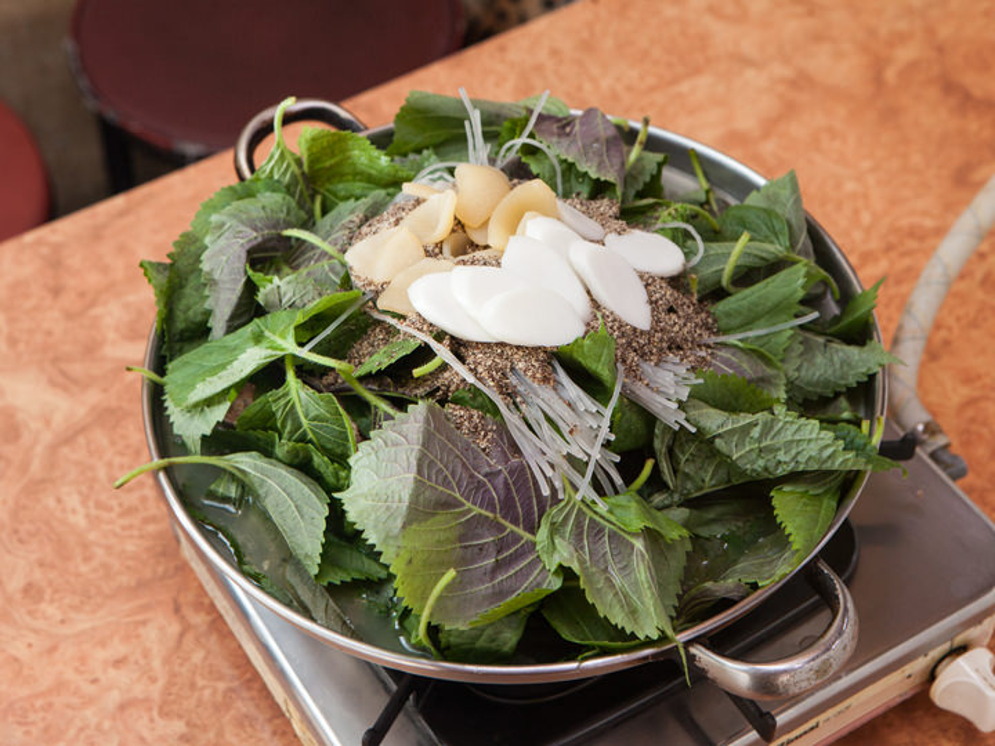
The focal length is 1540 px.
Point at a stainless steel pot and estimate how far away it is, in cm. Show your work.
Location: (601, 665)
Endpoints: (154, 339), (850, 598)
Size in the image = √((850 − 154)² + (598 − 339)²) = 743 px
Physical size ≈ 31.1 cm
Distance from the camera = focal length × physical size / size in the image = 1540 × 31.1 / 743 = 64.5 cm
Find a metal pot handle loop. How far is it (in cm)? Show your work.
Location: (798, 663)
Endpoints: (726, 690), (856, 611)
Size in the image = √((856 − 726)² + (690 − 611)²) = 152 px
Physical size ≈ 6.3 cm
Distance from the camera = focal length × physical size / size in the image = 1540 × 6.3 / 152 = 63.8 cm
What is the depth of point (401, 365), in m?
0.711
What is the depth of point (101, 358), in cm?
92.8
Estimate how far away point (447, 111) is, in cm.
82.0
